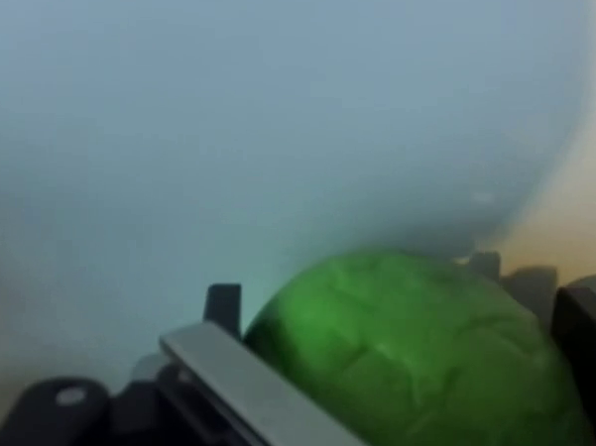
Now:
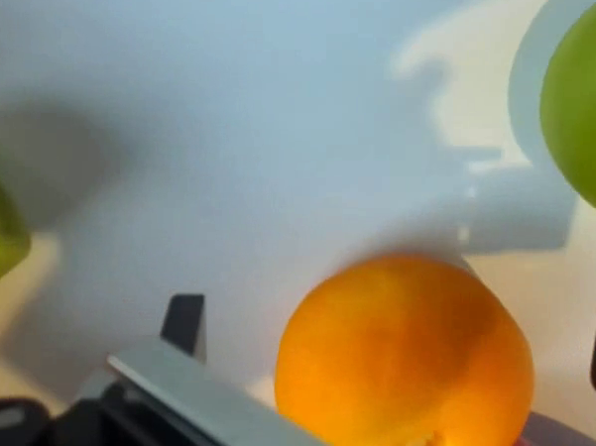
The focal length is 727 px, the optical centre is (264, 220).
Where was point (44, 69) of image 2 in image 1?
[29, 346]
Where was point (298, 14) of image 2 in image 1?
hidden
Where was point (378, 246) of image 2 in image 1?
out of view
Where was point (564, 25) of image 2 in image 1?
hidden
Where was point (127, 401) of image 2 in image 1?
on the gripper
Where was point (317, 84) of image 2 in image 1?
hidden
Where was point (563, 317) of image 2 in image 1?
out of view
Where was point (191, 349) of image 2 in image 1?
on the gripper
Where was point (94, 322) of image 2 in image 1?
out of view
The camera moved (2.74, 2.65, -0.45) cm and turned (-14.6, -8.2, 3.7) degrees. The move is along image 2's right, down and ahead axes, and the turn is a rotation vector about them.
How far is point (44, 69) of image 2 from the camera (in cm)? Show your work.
In image 1: (29, 346)
Lens distortion: small
Corrected for the turn = (29, 346) rotated by (14.6, 8.2, -3.7) degrees = (145, 169)
Disparity in x = 145 - 44 = 101 px
Pixels from centre = 145 - 264 = -119 px
Depth = (focal length * move right - pixels from centre * move ahead) / disparity = (727 * 2.74 - (-119) * (-0.45)) / 101 = (1991.98 - 53.55) / 101 = 1938.43 / 101 = 19.2 cm
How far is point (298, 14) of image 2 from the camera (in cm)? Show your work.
In image 1: hidden, so can't triangulate
Depth: about 19.4 cm
